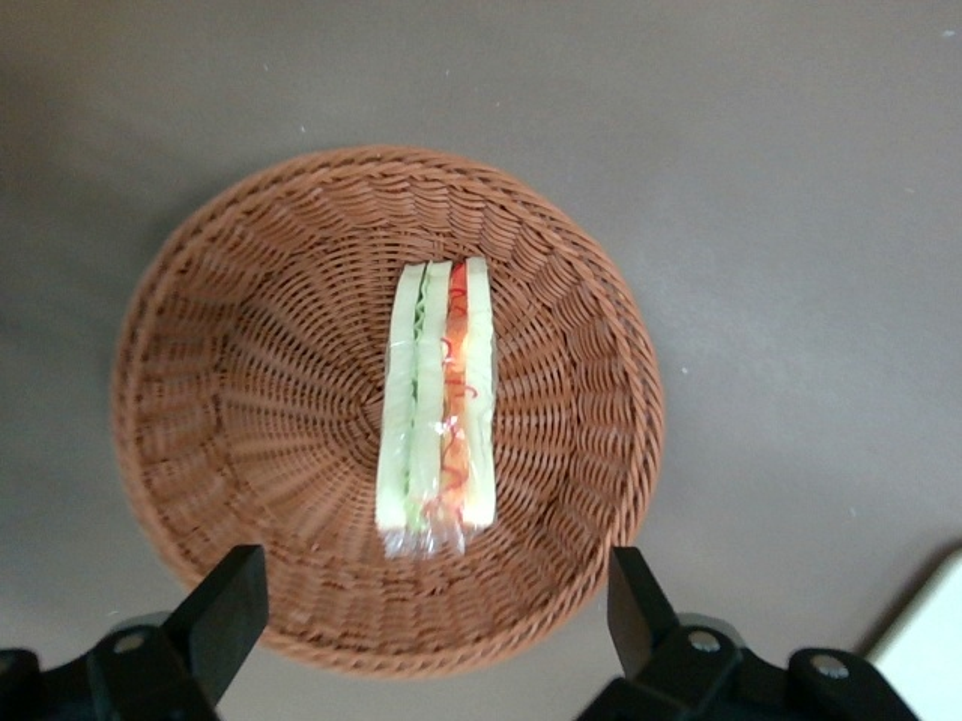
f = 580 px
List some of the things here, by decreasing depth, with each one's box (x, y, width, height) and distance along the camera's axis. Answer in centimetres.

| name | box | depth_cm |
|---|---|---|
| brown wicker basket | [113, 147, 550, 530] | 34.5 |
| wrapped sandwich | [376, 258, 120, 299] | 24.1 |

